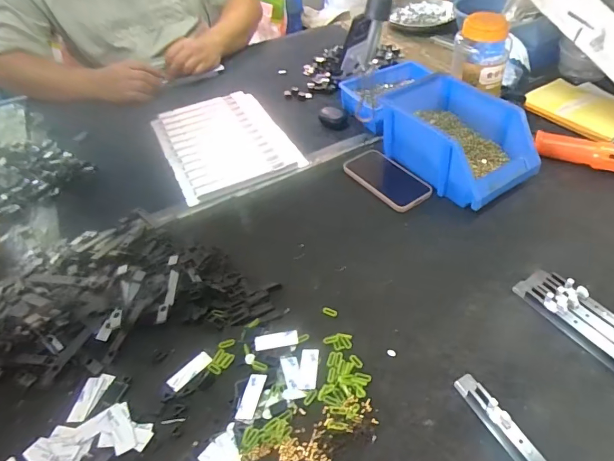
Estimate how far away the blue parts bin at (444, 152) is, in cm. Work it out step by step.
Edges: (383, 101), (538, 171)
Physical span ~ 29.0 cm
Apparent span = sqrt((538 - 383)**2 + (171 - 101)**2) = 170 px
Focal length ~ 410 px
Distance from the camera = focal length * physical span / apparent span = 410 * 29.0 / 170 = 69.9 cm
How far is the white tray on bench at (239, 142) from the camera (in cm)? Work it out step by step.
Edges: (176, 180), (290, 139)
Physical span ~ 24.3 cm
Apparent span = sqrt((290 - 176)**2 + (180 - 139)**2) = 121 px
Distance from the camera = focal length * physical span / apparent span = 410 * 24.3 / 121 = 82.3 cm
